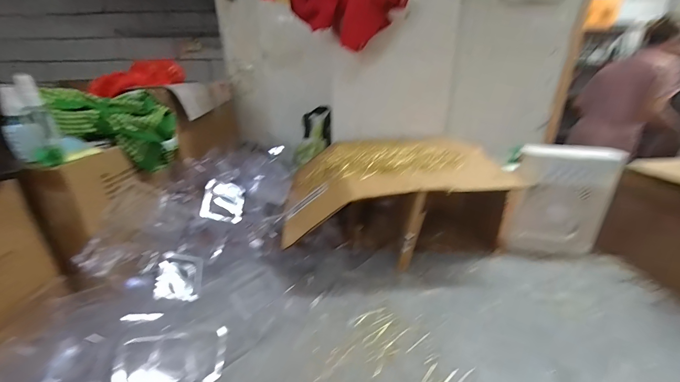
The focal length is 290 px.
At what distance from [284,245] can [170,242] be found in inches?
10.30

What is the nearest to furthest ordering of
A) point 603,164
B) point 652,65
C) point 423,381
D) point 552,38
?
point 423,381
point 603,164
point 552,38
point 652,65

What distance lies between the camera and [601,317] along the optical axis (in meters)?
0.517

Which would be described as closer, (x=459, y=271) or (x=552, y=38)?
(x=459, y=271)

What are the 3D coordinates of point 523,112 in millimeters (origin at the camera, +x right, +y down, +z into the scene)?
(583, -248, 927)

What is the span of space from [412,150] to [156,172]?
0.621 metres

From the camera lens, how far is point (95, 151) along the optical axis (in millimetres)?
549

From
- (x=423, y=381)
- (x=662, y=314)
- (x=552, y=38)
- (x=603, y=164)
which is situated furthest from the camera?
(x=552, y=38)

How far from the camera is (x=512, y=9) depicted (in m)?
0.787

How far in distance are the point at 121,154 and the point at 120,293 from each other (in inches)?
10.88

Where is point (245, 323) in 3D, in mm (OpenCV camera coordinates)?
(-162, 228, 504)

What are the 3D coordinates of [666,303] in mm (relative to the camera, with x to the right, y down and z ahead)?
(637, 219, 571)

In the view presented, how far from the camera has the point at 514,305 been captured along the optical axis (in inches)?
21.55

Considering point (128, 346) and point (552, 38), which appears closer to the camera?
point (128, 346)

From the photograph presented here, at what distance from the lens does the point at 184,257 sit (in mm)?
612

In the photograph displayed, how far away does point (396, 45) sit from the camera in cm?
81.6

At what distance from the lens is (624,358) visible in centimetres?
45.7

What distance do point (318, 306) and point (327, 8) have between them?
680 millimetres

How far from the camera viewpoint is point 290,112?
3.664ft

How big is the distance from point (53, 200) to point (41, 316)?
0.182 m

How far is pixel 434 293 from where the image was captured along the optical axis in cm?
57.8

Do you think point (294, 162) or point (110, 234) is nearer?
point (110, 234)

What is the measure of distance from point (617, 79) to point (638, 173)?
1.845m
